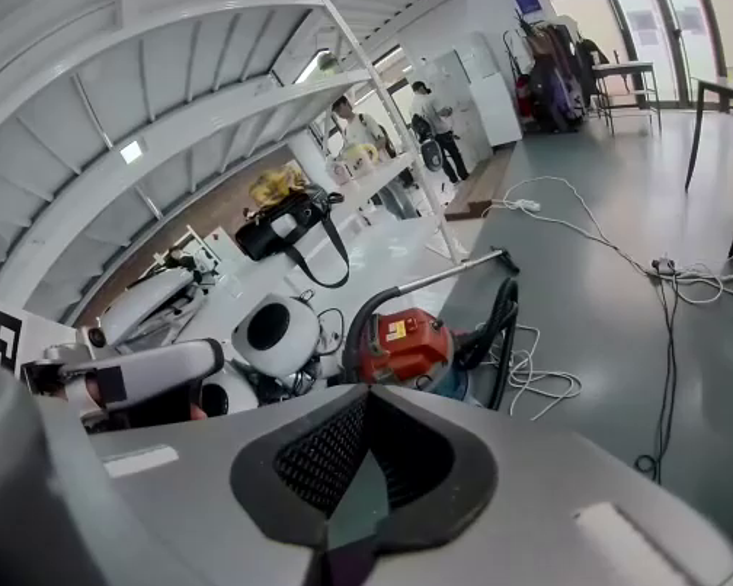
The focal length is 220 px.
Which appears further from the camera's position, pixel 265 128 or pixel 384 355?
pixel 265 128

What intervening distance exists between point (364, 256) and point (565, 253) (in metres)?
1.133

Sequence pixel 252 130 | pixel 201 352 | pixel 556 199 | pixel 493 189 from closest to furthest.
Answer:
pixel 201 352
pixel 252 130
pixel 556 199
pixel 493 189

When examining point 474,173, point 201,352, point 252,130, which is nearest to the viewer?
point 201,352

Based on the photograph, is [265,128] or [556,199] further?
[556,199]

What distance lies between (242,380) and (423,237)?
1.018 m

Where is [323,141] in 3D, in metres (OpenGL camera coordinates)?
(-0.276, 0.944, -1.174)

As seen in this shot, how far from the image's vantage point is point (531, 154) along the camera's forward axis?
195.3 centimetres

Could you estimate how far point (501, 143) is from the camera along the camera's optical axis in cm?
273.9

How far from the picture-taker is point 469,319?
102.3 centimetres

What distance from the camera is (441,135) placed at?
9.168 feet

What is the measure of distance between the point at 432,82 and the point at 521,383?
4285mm

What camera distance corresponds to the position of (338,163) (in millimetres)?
1019

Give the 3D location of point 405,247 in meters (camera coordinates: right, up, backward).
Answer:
(0.193, 0.224, -1.063)

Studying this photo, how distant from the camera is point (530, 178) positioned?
1.626m

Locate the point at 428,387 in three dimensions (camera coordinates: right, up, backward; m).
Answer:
(0.161, -0.251, -0.548)

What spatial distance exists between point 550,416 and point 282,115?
1.554m

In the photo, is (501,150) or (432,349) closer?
(432,349)

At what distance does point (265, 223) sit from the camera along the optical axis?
0.628 metres

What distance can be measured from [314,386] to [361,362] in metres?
0.254

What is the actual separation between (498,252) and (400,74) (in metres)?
4.323

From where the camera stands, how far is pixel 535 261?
1017mm

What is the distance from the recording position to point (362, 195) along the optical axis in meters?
0.759
